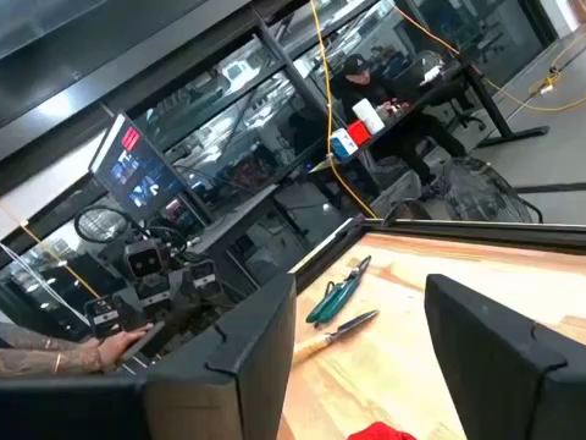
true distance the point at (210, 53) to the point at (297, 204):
1.56 metres
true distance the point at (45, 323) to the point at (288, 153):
2.53 metres
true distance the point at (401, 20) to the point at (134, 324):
4.12 metres
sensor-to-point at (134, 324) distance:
0.56 metres
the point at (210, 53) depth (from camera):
3.61 metres
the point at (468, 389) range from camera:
0.08 metres
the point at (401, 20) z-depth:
3.84 metres
